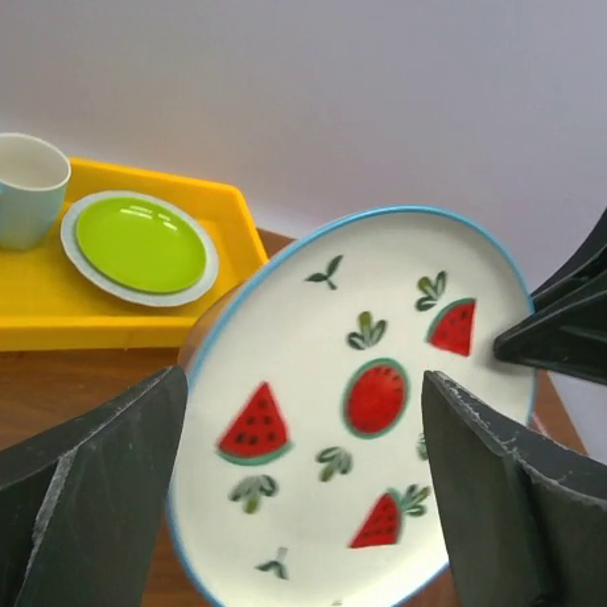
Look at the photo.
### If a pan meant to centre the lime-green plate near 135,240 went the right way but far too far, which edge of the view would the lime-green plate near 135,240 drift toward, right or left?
right

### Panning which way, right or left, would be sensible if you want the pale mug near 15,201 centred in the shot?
left

